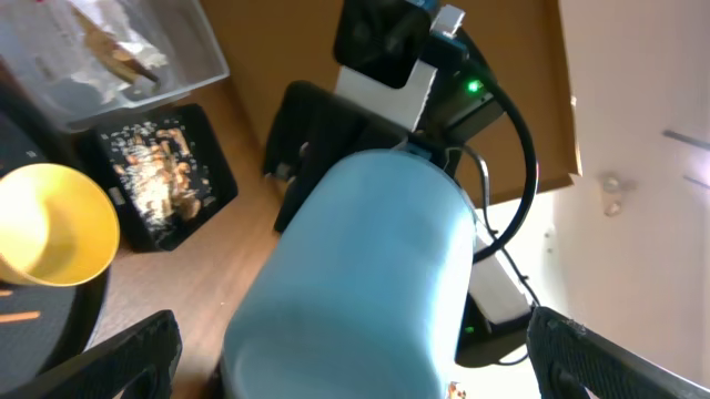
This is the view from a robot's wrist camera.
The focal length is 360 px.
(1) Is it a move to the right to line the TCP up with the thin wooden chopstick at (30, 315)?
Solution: no
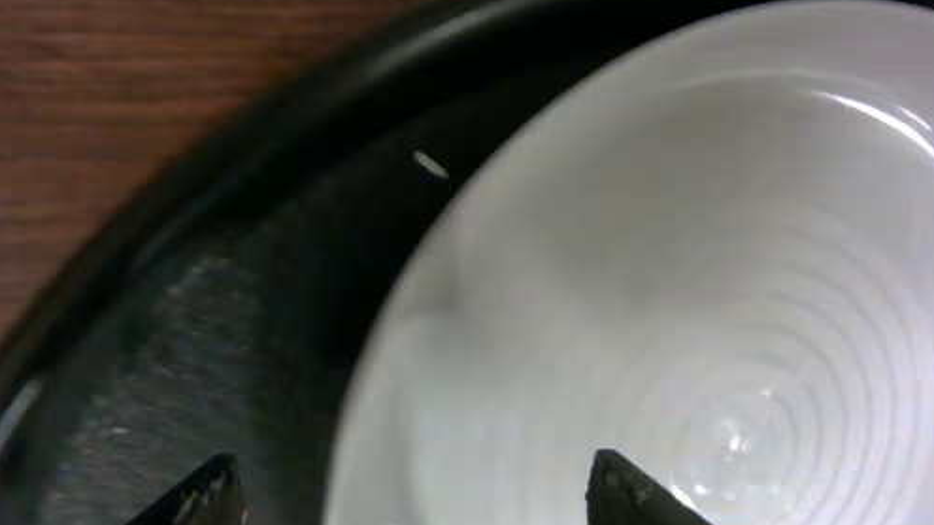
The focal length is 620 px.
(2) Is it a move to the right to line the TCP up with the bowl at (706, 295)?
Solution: yes
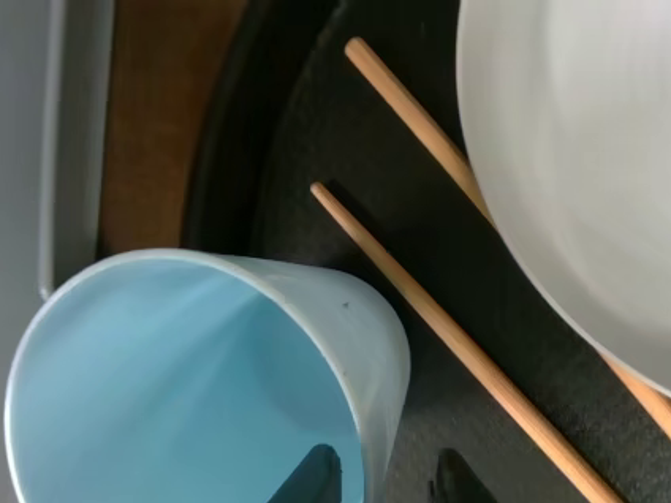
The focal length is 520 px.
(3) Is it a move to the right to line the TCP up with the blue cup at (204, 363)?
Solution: no
